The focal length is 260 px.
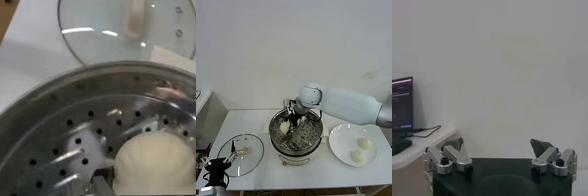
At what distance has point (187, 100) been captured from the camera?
0.899 ft

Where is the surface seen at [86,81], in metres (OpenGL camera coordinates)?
(-0.010, 0.016, -0.259)

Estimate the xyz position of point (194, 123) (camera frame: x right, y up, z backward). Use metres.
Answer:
(0.113, -0.029, -0.286)

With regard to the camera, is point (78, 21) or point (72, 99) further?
point (78, 21)

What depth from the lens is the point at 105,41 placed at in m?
0.487

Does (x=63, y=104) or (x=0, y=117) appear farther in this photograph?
(x=63, y=104)

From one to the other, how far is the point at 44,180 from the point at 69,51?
0.274 m

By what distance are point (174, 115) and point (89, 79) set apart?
0.365 feet

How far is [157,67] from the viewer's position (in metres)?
0.244

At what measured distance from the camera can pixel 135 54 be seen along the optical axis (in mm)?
478

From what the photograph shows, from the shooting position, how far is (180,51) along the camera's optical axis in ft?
1.622

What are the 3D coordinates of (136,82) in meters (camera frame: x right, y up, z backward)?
(0.043, 0.017, -0.281)

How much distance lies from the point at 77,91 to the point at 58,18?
10.82 inches

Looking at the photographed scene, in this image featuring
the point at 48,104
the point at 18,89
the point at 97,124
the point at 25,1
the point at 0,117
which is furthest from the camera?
the point at 25,1

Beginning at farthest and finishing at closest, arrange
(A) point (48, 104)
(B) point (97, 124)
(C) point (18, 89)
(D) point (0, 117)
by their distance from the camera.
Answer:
(C) point (18, 89), (B) point (97, 124), (A) point (48, 104), (D) point (0, 117)

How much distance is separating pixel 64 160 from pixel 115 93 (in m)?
0.091

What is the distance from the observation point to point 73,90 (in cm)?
26.5

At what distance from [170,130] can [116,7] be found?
31.4 centimetres

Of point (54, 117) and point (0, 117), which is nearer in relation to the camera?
point (0, 117)

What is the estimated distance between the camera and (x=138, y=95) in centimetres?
29.8

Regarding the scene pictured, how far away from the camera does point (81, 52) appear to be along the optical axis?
1.578ft

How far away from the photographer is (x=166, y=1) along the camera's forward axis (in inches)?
21.11

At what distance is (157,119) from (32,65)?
10.33 inches
